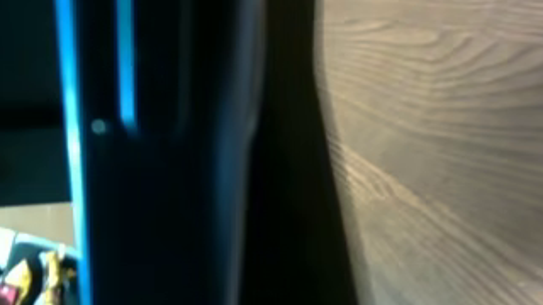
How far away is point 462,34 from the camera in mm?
462

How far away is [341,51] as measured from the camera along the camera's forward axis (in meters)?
0.63

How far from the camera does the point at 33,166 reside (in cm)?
10.8

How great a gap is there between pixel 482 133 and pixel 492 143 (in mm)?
13

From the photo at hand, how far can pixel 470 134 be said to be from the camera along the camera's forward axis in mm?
418

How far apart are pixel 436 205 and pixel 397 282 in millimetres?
65

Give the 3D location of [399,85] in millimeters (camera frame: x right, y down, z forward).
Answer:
(109, -58, 514)

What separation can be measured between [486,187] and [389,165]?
108mm

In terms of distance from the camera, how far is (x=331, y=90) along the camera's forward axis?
0.63 m

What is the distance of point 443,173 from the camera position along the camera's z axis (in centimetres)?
43.1

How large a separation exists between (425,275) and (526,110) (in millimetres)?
129

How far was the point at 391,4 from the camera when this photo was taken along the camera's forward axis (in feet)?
1.86

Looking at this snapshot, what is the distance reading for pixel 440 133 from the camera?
0.45 meters

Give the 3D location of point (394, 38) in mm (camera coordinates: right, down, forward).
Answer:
(111, -106, 547)

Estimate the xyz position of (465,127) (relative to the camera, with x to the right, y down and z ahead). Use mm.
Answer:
(136, -17, 426)

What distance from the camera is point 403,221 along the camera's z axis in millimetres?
452
